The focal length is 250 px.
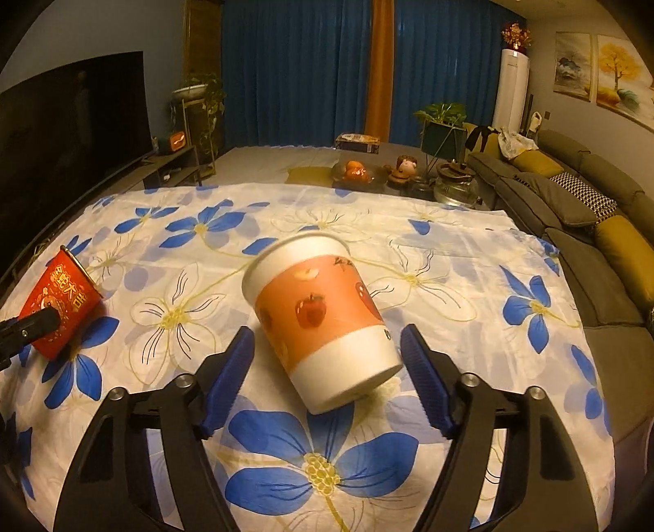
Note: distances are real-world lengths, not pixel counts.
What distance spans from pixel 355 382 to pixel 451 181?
0.671m

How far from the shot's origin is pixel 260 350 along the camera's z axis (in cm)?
15.6

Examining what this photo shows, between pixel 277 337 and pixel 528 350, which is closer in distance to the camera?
pixel 277 337

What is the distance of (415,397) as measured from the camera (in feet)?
0.435

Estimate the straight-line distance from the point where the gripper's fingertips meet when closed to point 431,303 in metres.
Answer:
0.104

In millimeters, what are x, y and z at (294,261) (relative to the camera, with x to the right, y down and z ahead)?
(-15, -3, 125)

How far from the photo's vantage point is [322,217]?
28.1 cm

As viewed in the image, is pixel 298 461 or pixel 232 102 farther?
pixel 232 102

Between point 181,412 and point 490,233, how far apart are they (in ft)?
1.136

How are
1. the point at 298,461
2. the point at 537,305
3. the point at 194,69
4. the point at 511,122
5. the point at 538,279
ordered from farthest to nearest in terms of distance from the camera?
the point at 511,122
the point at 194,69
the point at 538,279
the point at 537,305
the point at 298,461

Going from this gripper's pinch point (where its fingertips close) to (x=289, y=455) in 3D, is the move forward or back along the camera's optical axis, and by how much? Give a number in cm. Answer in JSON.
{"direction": "back", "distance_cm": 2.3}

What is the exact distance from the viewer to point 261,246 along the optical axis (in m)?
0.239

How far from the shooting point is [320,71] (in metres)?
2.194

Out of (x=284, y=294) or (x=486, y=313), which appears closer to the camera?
(x=284, y=294)

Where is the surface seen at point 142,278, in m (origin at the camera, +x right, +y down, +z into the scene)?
(-0.177, 0.011, 0.199)

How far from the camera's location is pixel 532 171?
140.1 centimetres

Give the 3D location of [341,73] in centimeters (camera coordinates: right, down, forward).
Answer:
(17.5, -215.0, 219.1)

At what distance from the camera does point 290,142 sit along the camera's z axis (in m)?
2.784

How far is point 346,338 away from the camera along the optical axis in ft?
0.341

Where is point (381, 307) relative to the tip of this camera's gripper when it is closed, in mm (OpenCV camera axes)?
(41, -7, 58)

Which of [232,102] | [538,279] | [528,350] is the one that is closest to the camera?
[528,350]

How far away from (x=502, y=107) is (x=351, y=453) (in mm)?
3301

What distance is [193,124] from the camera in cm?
166.1

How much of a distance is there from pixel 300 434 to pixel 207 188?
35.4 cm

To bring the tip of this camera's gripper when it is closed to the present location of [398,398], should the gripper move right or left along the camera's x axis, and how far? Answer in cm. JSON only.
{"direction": "right", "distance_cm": 4.3}

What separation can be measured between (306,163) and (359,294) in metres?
2.434

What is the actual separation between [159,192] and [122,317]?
0.896 feet
